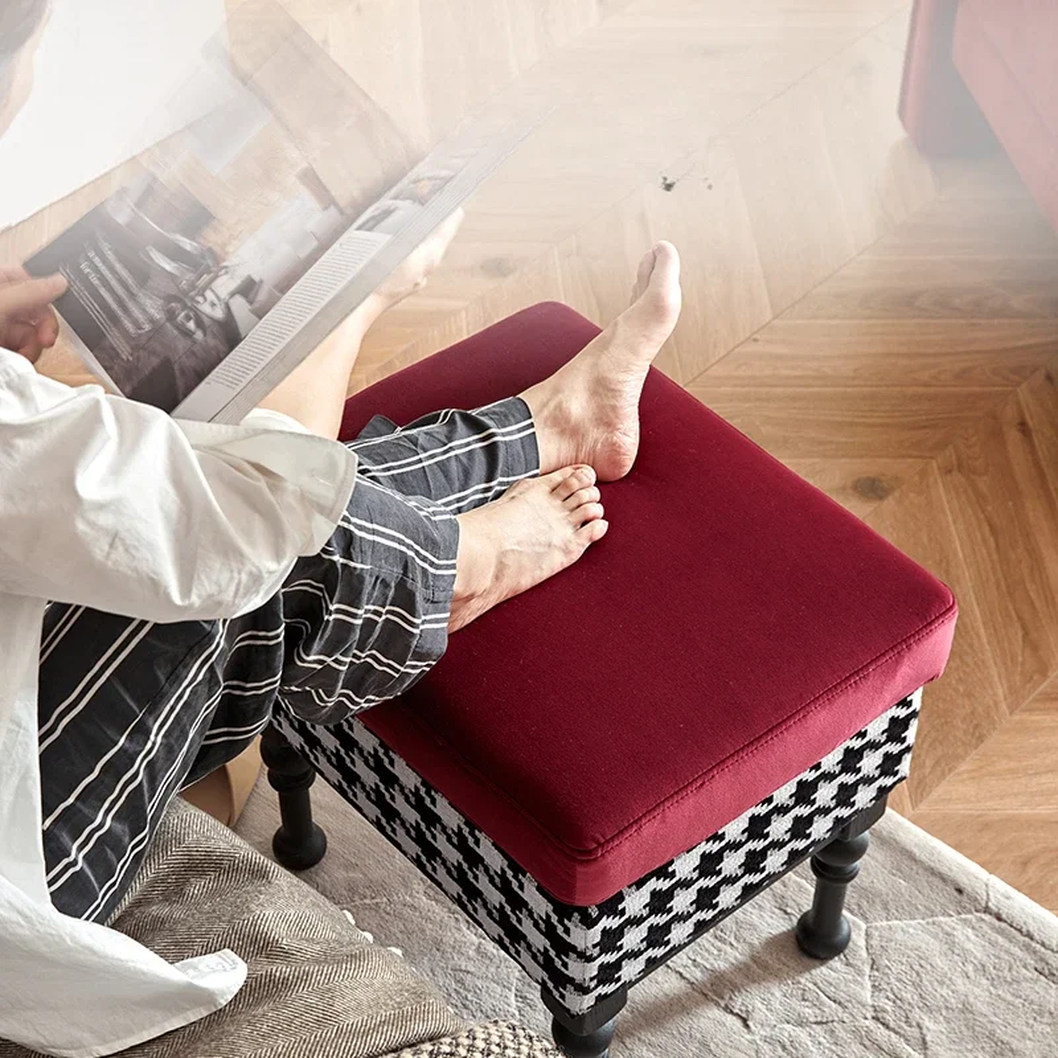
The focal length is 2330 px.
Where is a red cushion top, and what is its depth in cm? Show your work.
Location: (657, 638)
Edges: (446, 796), (827, 500)
Size in the image = √((827 − 446)² + (796 − 500)²) = 482 px
True size ≈ 38.0 cm
Depth = focal length × true size / size in the image = 2330 × 38.0 / 482 = 183.7 cm
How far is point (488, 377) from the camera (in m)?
2.096
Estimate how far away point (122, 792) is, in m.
1.685
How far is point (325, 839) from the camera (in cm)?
227.2
